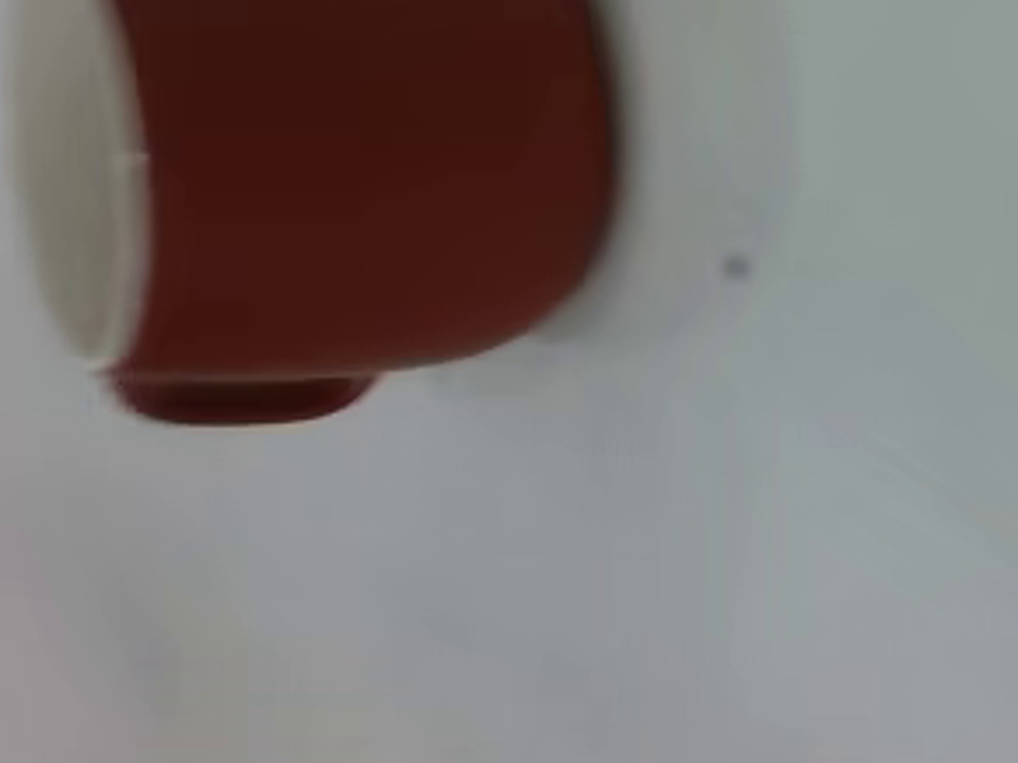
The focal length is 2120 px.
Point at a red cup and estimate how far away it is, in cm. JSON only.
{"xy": [313, 113], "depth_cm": 33.9}
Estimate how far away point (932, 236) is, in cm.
30.6
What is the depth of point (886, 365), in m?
0.319
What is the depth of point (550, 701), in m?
0.422
